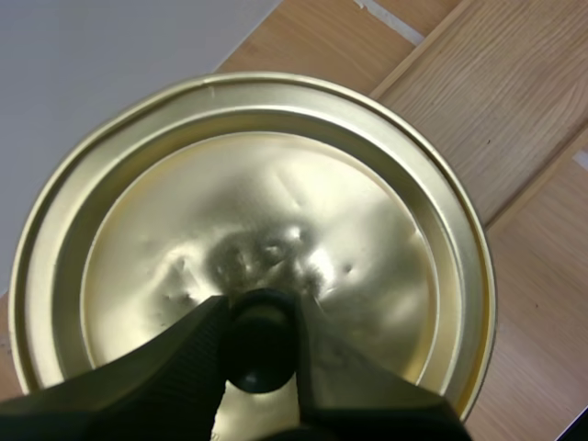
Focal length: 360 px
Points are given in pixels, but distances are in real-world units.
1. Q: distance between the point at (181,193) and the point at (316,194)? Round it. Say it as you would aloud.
Five centimetres.
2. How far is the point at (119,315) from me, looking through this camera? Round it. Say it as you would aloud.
Thirteen centimetres.
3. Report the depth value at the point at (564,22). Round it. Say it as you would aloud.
Thirty-two centimetres.
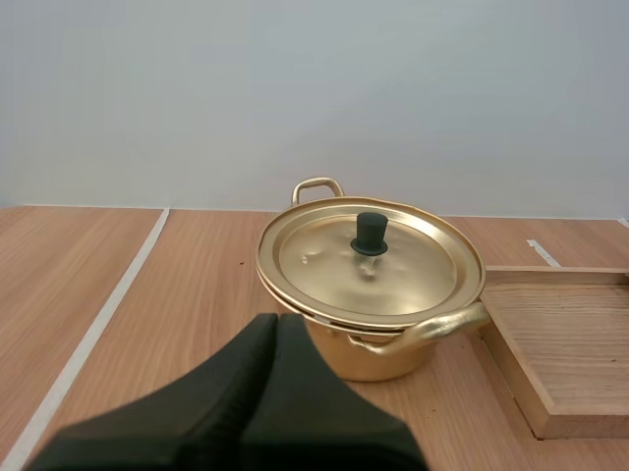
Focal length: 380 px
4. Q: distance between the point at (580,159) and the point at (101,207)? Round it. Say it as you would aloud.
Sixty-one centimetres.
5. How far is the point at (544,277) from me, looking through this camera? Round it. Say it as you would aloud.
Thirty-seven centimetres.
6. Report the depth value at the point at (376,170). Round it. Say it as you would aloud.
Forty-seven centimetres.
